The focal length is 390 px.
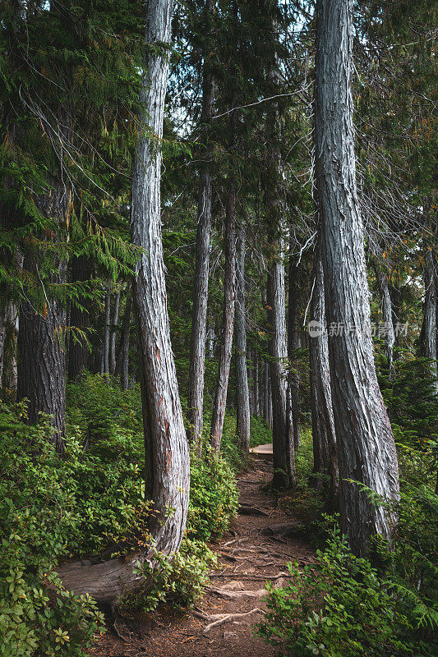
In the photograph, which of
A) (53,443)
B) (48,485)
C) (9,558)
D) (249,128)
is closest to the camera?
(9,558)

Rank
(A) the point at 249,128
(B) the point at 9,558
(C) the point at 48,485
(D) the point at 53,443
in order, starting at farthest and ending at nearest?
1. (A) the point at 249,128
2. (D) the point at 53,443
3. (C) the point at 48,485
4. (B) the point at 9,558

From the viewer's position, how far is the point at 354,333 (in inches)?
176

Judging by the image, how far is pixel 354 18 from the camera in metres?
6.01

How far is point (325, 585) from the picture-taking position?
117 inches

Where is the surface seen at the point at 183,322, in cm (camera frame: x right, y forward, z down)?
(-135, 1494, -24)

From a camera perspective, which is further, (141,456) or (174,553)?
(141,456)

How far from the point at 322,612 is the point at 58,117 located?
6.11m

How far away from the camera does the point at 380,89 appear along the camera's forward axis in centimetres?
611

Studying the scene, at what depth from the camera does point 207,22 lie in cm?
764

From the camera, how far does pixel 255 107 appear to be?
7.75 m

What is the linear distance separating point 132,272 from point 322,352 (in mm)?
4594

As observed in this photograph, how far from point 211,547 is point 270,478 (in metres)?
5.90

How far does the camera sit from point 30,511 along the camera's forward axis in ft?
12.0

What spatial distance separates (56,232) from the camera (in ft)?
16.4

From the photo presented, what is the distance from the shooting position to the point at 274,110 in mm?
7551

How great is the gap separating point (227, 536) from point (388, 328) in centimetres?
782

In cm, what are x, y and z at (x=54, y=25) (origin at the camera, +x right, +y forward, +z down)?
(-190, 450, -350)

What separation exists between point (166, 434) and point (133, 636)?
198 centimetres

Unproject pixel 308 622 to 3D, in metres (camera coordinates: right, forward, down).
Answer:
(0.61, 2.67, 2.01)

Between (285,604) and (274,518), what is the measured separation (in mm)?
5273

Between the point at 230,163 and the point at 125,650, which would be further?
the point at 230,163

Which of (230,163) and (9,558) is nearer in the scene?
(9,558)
